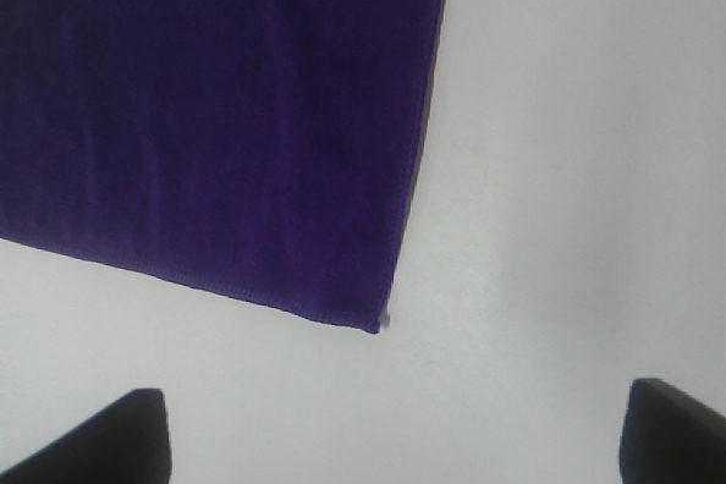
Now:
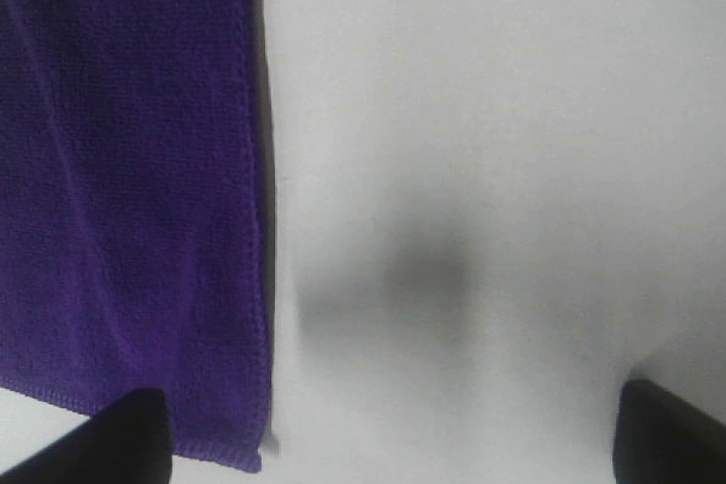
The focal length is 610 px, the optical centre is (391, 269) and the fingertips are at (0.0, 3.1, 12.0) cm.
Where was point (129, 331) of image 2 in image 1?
[298, 239]
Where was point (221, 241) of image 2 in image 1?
[384, 179]
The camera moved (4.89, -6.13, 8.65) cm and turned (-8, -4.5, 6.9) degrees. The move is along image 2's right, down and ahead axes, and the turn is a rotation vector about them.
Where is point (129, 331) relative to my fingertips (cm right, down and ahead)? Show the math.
Match in image 1: (298, 239)
Lens distortion: small
Corrected for the turn = (298, 239) rotated by (8, 4.5, -6.9) degrees = (337, 162)
Shift in x = 337 − 129 = 208 px
Pixels from centre = 337 − 391 = -54 px
Depth = (focal length × move right − pixels from centre × move ahead) / shift = (610 × 4.89 − (-54) × 8.65) / 208 = (2982.9 − (-467.1)) / 208 = 3450 / 208 = 16.6 cm
Right of the camera = (x − centre x) × depth / focal length = (129 − 391) × 16.6 / 610 = -7.1 cm
Down from the camera = (y − centre y) × depth / focal length = (331 − 269) × 16.6 / 610 = 1.7 cm
Offset = (right, down, depth) − fingertips = (-7.1, 1.7, 16.6) − (0.0, 3.1, 12.0) = (-7.1, -1.4, 4.6) cm
If I closed now, would that point be between the fingertips? no
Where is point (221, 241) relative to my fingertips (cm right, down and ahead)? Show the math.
Match in image 1: (384, 179)
Lens distortion: small
Corrected for the turn = (384, 179) rotated by (8, 4.5, -6.9) degrees = (416, 88)
Shift in x = 416 − 221 = 195 px
Pixels from centre = 416 − 391 = 25 px
Depth = (focal length × move right − pixels from centre × move ahead) / shift = (610 × 4.89 − 25 × 8.65) / 195 = (2982.9 − 216.25) / 195 = 2766.65 / 195 = 14.2 cm
Right of the camera = (x − centre x) × depth / focal length = (221 − 391) × 14.2 / 610 = -4.0 cm
Down from the camera = (y − centre y) × depth / focal length = (241 − 269) × 14.2 / 610 = -0.7 cm
Offset = (right, down, depth) − fingertips = (-4.0, -0.7, 14.2) − (0.0, 3.1, 12.0) = (-4.0, -3.8, 2.2) cm
If I closed now, would that point be between the fingertips? no
